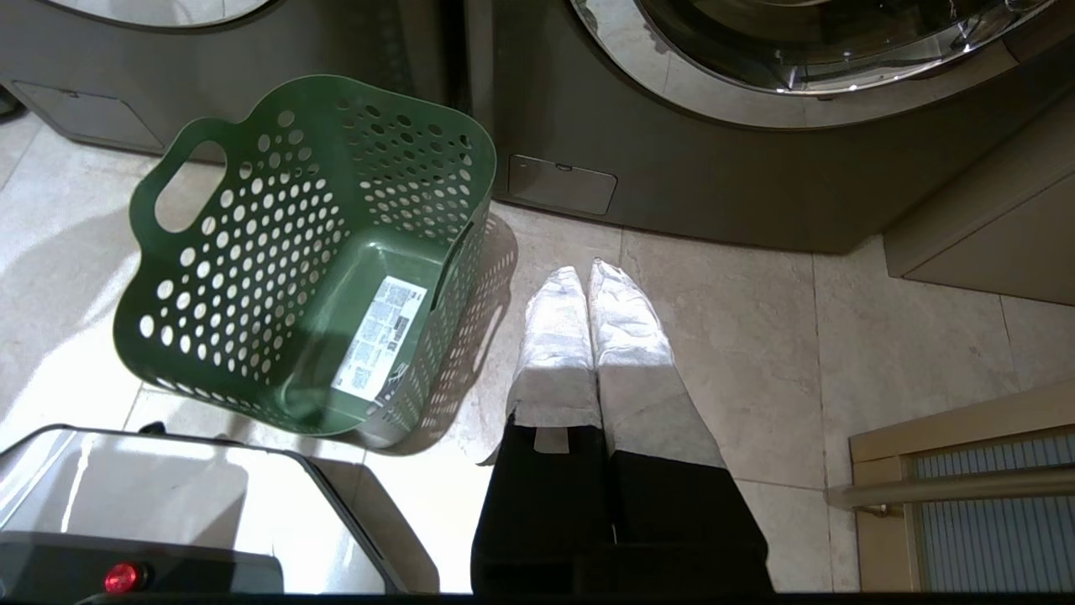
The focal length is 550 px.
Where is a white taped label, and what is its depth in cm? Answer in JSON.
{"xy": [364, 370], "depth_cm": 81.5}
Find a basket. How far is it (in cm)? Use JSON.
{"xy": [292, 301], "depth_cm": 77.5}
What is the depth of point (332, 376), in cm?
80.8
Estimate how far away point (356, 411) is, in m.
0.793
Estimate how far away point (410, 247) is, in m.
0.890
